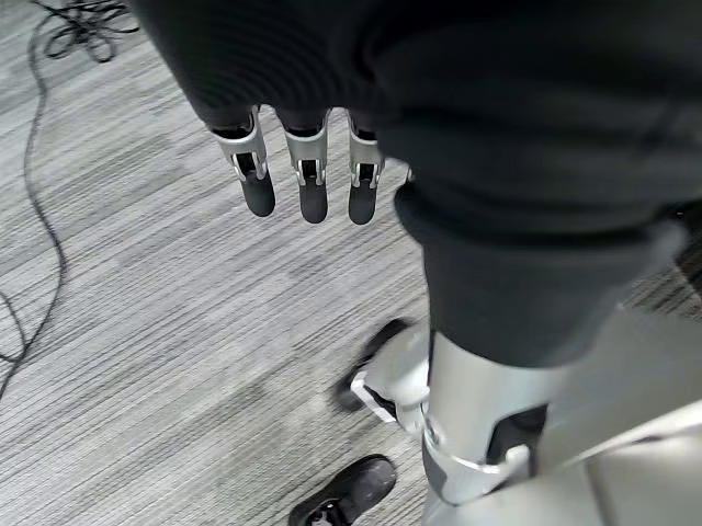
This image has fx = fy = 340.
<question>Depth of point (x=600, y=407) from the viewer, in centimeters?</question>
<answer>20.0 cm</answer>
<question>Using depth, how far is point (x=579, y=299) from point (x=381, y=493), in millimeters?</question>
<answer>564 mm</answer>
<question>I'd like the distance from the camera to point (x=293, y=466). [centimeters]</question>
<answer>55.4 cm</answer>
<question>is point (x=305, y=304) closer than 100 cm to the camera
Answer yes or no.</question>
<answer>yes</answer>
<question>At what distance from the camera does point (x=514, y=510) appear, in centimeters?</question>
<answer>19.0 cm</answer>
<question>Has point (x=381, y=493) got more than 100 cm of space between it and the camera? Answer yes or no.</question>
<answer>no</answer>
